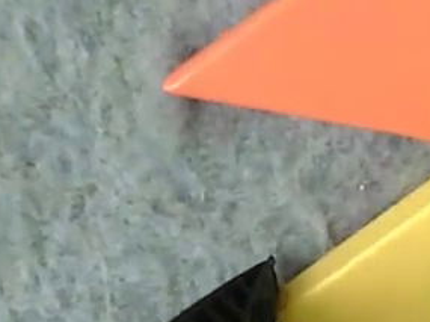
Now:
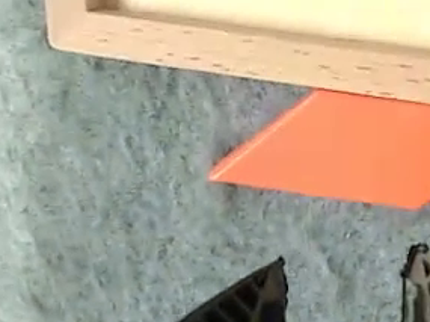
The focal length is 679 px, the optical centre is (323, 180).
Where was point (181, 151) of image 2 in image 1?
[115, 51]
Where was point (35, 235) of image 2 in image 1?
out of view
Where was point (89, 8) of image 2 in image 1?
out of view
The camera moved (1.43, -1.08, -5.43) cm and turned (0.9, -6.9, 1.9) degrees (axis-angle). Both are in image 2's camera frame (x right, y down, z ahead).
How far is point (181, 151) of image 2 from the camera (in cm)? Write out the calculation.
In image 1: (115, 51)
Lens distortion: small
Without the rotation = (115, 51) rotated by (-0.9, 6.9, -1.9) degrees = (198, 71)
Shift in y = 71 - 151 = -80 px
Pixels from centre = 71 - 180 = -109 px
Depth = (focal length * move down - pixels from centre * move ahead) / shift = (679 * (-1.08) - (-109) * (-5.43)) / (-80) = (-733.32 - 591.87) / (-80) = -1325.19 / (-80) = 16.6 cm
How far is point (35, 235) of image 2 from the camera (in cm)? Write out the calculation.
In image 1: out of view, so can't triangulate
Depth by eye ~ 18.0 cm
